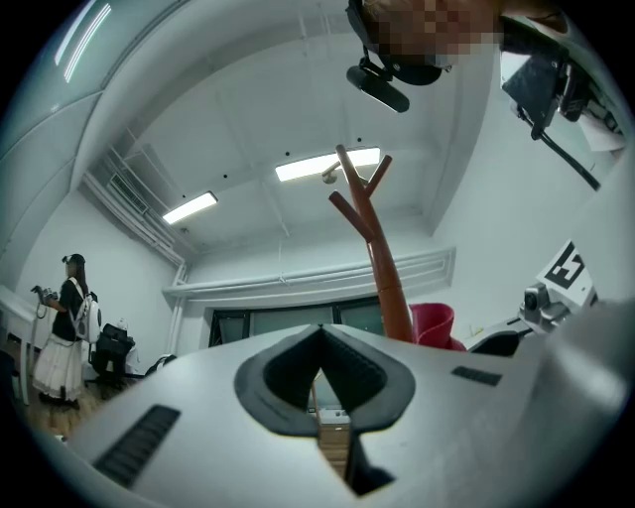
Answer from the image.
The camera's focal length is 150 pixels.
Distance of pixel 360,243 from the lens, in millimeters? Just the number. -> 2376
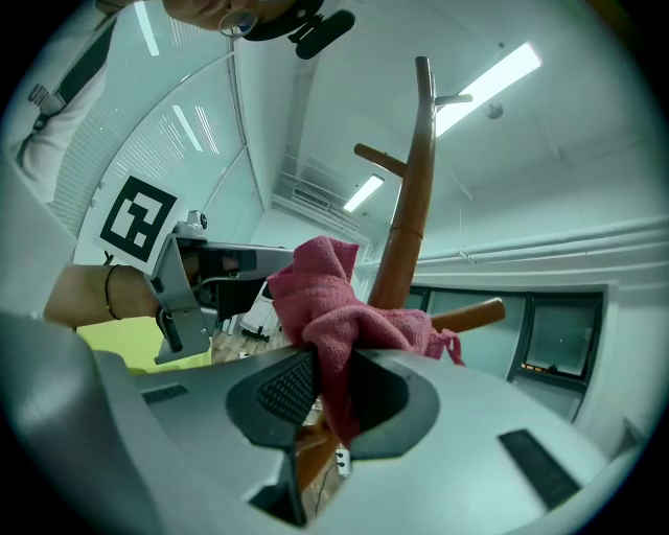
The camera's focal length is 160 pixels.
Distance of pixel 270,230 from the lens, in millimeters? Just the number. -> 3460
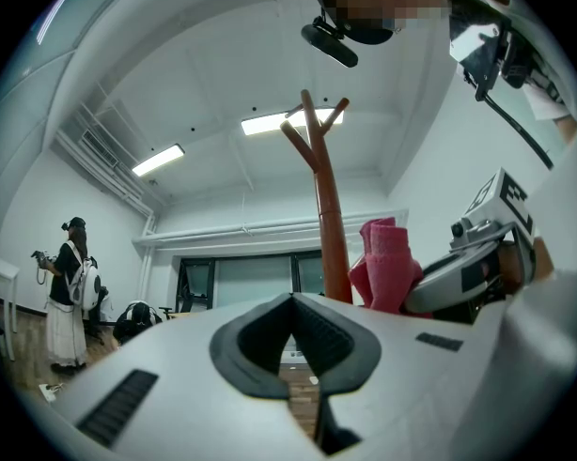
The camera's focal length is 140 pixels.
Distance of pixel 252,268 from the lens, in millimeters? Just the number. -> 2653
